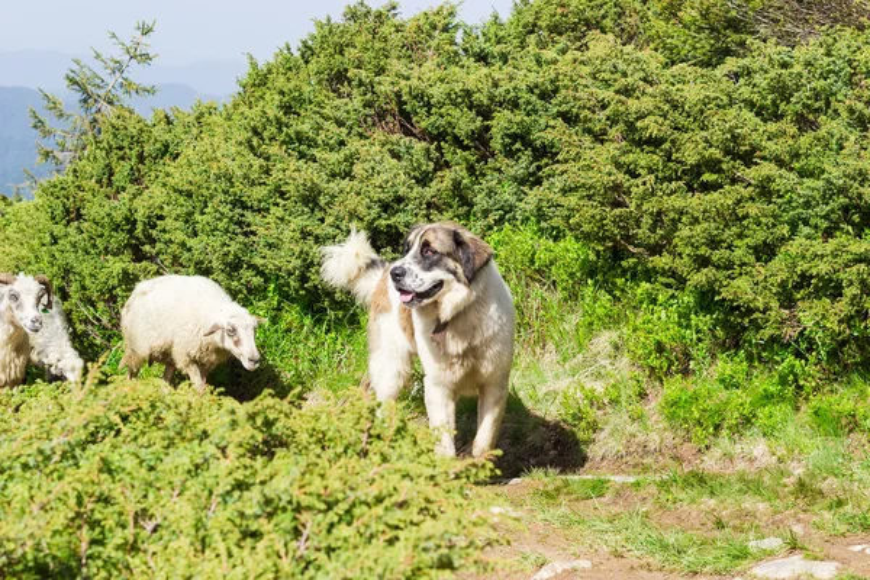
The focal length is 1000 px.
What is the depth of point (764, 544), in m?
5.191
